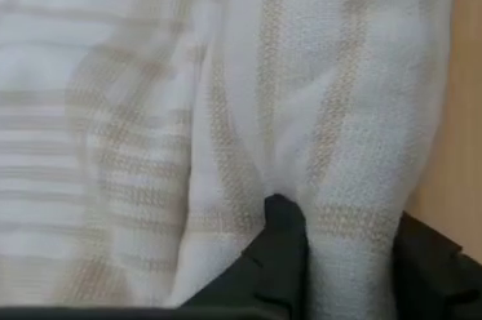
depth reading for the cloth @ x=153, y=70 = 14 cm.
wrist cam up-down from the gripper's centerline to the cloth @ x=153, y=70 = Up 3 cm.
